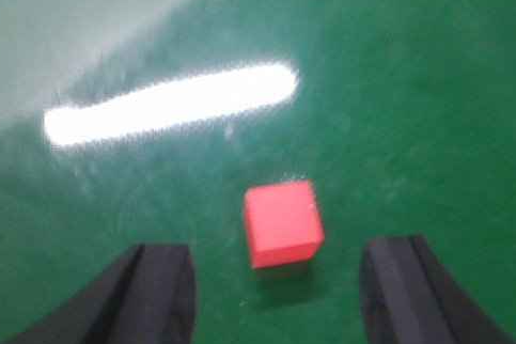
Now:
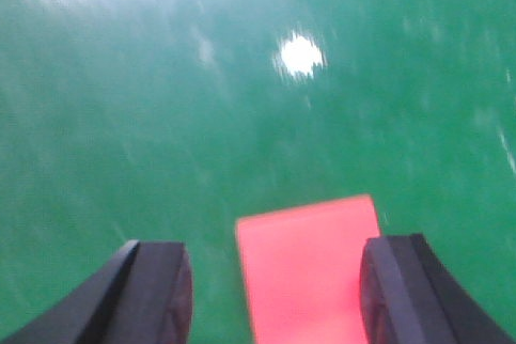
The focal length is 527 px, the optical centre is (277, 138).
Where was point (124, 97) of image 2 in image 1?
[189, 151]
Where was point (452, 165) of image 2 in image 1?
[361, 187]
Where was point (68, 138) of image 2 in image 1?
[161, 170]
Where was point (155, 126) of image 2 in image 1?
[205, 165]
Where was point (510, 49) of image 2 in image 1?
[392, 131]
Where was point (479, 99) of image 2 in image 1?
[375, 155]
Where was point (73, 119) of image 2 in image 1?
[163, 161]
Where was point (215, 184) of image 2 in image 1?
[236, 194]
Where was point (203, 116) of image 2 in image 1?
[230, 161]
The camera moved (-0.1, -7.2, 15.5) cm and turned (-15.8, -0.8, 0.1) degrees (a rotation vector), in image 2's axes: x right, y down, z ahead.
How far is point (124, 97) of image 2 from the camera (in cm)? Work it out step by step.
In image 1: (189, 151)
Lens distortion: small
Corrected for the turn = (189, 151) rotated by (15.8, 0.8, -0.1) degrees = (194, 3)
Parallax in y = 3 - 97 = -94 px
Pixels from centre = 3 - 138 = -135 px
Depth = (focal length * move down - pixels from centre * move ahead) / parallax = (527 * (-7.2) - (-135) * 15.5) / (-94) = (-3794.4 - (-2092.5)) / (-94) = -1701.9 / (-94) = 18.1 cm
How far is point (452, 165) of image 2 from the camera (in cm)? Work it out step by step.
In image 1: (361, 187)
Lens distortion: small
Corrected for the turn = (361, 187) rotated by (15.8, 0.8, -0.1) degrees = (370, 40)
Parallax in y = 40 - 165 = -125 px
Pixels from centre = 40 - 138 = -98 px
Depth = (focal length * move down - pixels from centre * move ahead) / parallax = (527 * (-7.2) - (-98) * 15.5) / (-125) = (-3794.4 - (-1519)) / (-125) = -2275.4 / (-125) = 18.2 cm
